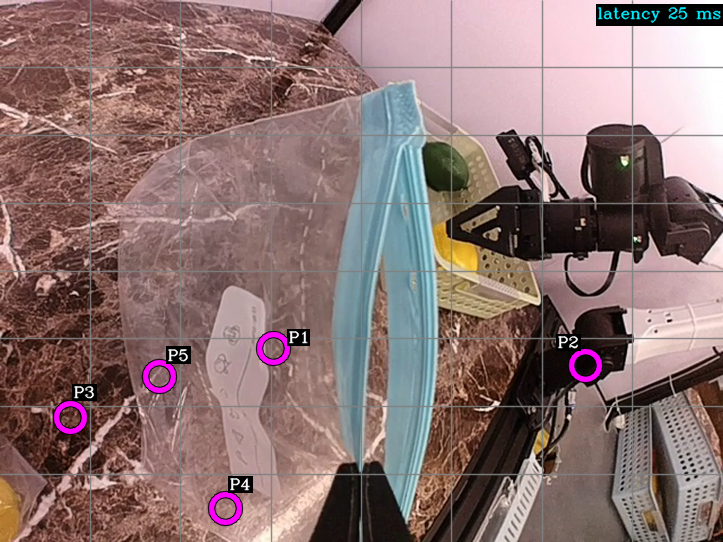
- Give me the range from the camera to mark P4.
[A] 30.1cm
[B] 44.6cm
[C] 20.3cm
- C
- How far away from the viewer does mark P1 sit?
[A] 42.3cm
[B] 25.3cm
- B
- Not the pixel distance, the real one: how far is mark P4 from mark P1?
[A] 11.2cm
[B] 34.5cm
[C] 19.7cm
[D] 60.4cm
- A
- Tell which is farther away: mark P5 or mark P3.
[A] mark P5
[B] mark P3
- A
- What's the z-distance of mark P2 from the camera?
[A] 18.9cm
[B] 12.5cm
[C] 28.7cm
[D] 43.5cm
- D
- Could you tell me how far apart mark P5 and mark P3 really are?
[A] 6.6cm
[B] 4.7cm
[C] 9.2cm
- A
